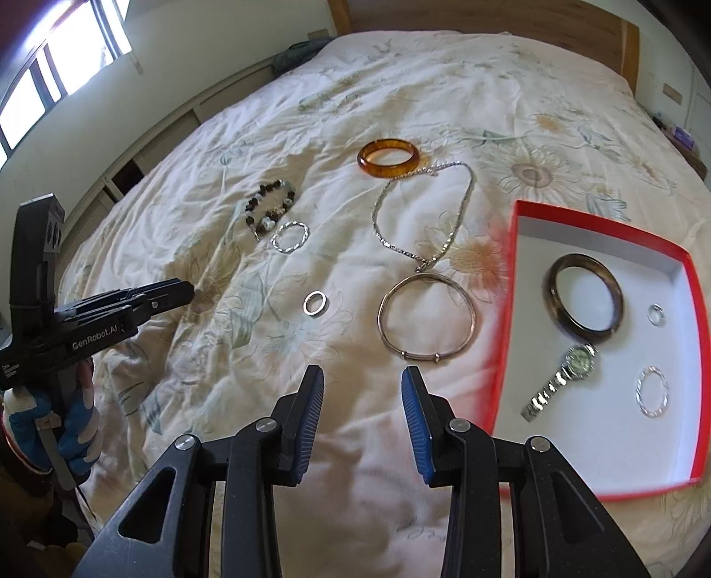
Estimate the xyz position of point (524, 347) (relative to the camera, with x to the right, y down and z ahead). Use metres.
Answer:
(0.113, 0.031, 0.166)

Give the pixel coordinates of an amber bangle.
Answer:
(388,157)

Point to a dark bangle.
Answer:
(584, 296)

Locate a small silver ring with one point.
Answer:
(315,303)

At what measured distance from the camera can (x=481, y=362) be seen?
0.554 feet

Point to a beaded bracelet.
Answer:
(269, 208)

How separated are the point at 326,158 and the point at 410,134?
4.78 inches

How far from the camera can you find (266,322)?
8.72 inches

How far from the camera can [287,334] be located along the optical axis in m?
0.213

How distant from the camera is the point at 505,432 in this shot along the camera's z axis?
142mm

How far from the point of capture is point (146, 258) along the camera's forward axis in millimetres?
299

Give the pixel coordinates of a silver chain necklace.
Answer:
(422, 208)

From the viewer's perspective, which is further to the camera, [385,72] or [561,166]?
[385,72]

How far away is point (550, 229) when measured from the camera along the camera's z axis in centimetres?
18.6

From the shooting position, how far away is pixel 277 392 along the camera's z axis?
7.27 inches

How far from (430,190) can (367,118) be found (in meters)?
0.191

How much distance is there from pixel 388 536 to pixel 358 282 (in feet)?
0.620

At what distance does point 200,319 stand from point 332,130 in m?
0.298

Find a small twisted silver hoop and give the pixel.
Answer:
(290, 236)

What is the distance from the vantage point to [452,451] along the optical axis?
0.068 metres

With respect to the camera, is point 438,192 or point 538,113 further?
point 538,113

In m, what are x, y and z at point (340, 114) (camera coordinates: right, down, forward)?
(-0.040, -0.347, 0.415)
